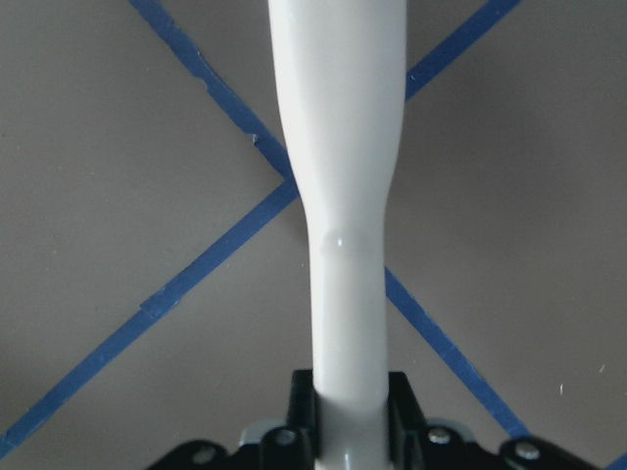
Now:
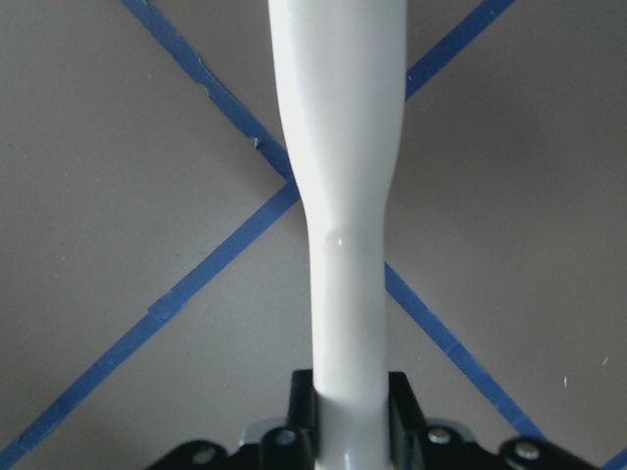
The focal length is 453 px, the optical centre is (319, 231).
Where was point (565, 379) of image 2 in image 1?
[561, 386]
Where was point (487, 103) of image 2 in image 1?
[490, 104]
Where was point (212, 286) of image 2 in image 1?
[206, 284]
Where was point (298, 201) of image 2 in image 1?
[296, 199]
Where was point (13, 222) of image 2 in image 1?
[4, 214]
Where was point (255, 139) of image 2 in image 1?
[253, 135]
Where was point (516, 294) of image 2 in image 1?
[514, 299]
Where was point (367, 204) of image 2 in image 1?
[366, 204]
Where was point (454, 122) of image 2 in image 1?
[456, 124]
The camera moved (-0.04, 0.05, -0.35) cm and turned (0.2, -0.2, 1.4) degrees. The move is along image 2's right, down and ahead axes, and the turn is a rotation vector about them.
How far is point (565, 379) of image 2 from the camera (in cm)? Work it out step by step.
Match in image 1: (561, 386)
Lens distortion: small
Without the rotation = (561, 386) rotated by (-0.2, 0.2, -1.4) degrees = (567, 382)
Shift in y = 382 - 379 = 3 px, too small to triangulate
Depth by eye ≈ 24.8 cm
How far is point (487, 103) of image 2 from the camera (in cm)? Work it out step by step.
Match in image 1: (490, 104)
Lens distortion: small
Without the rotation = (490, 104) rotated by (-0.2, 0.2, -1.4) degrees = (489, 101)
Shift in x = 489 - 487 = 2 px, too small to triangulate
Depth by eye ≈ 21.6 cm
